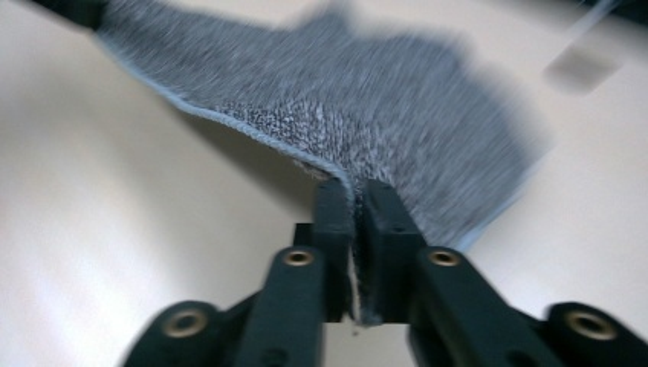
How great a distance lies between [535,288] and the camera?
0.704 ft

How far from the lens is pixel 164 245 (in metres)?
0.22

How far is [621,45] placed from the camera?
378 millimetres

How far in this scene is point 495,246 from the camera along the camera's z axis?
230 mm

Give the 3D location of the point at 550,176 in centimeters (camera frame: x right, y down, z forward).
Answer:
(18.5, -0.6, 26.6)

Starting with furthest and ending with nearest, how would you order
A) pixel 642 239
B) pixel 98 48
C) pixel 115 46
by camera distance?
1. pixel 98 48
2. pixel 642 239
3. pixel 115 46

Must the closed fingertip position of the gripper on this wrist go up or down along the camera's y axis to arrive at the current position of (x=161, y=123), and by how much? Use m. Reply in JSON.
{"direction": "up", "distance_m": 0.061}

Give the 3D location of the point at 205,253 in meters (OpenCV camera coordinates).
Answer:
(-0.077, 0.045, 0.219)

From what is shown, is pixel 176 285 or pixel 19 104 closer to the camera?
pixel 176 285

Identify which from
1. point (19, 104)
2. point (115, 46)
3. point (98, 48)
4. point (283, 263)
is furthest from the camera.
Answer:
point (98, 48)

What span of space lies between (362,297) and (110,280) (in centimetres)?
18.8

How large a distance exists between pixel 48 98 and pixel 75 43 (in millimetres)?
84

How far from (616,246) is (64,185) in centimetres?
40.2

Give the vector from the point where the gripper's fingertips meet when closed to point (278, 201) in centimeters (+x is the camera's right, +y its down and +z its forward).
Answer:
(-4.1, 0.4, 13.1)

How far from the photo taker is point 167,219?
23.1cm

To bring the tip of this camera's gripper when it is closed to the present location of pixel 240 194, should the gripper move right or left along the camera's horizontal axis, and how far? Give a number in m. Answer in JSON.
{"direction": "left", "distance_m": 0.070}

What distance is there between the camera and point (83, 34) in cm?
35.2

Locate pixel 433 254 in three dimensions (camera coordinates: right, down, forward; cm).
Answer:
(2.4, 1.5, 7.2)

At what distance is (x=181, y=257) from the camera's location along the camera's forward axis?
21.6 centimetres

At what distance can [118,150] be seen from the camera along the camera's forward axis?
0.868ft

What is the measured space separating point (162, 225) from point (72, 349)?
0.08m

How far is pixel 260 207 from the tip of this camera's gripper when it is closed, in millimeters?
139

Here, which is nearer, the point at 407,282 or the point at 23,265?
the point at 407,282

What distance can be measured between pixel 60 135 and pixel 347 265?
0.986ft

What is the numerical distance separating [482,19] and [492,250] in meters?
0.30

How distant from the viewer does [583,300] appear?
21.1cm

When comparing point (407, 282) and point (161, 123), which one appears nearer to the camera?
point (407, 282)
